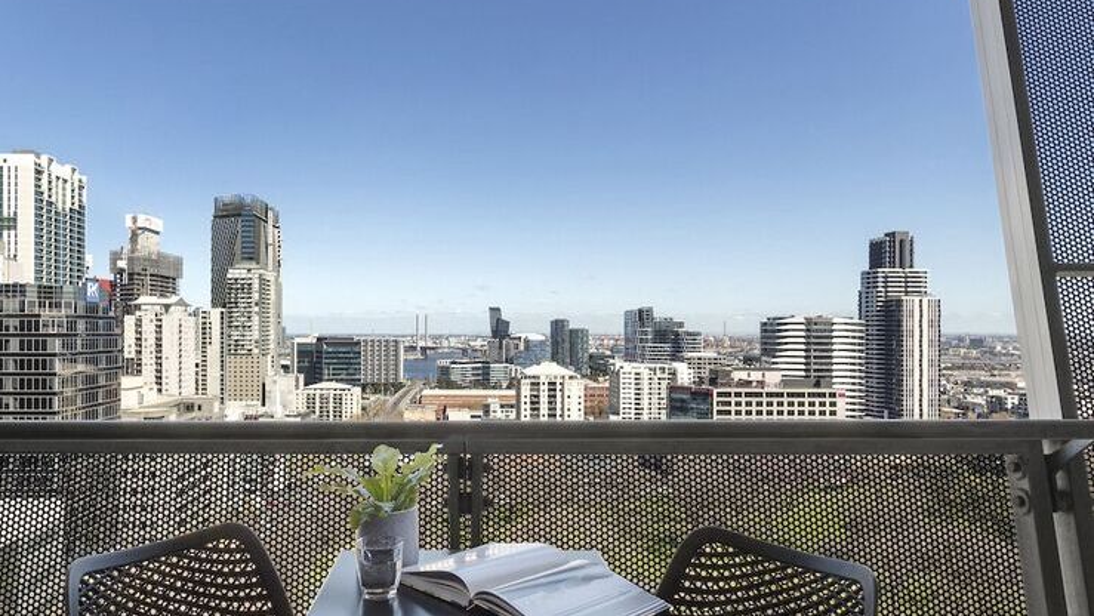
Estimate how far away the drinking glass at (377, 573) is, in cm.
125.4
